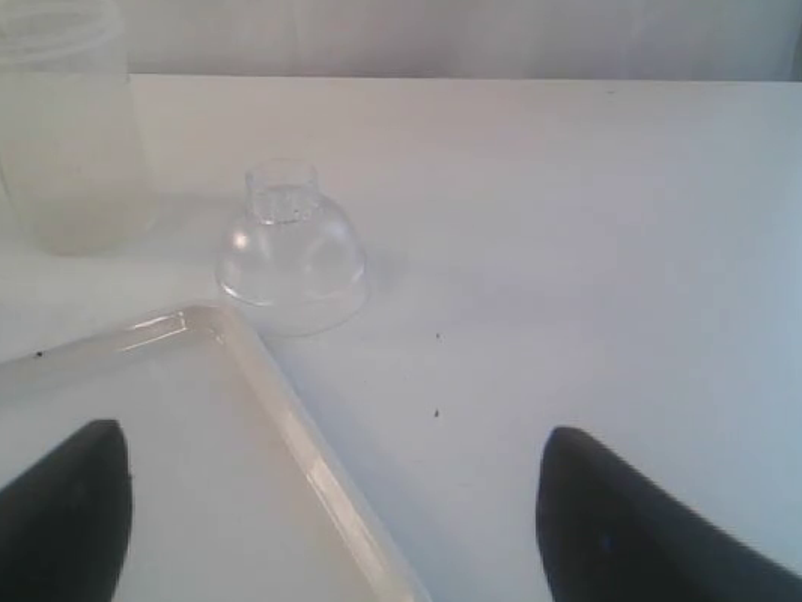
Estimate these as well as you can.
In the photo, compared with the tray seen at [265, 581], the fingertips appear higher.
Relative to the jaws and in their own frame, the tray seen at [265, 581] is 2 centimetres left, 12 centimetres down and 13 centimetres forward.
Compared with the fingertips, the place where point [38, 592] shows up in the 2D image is lower.
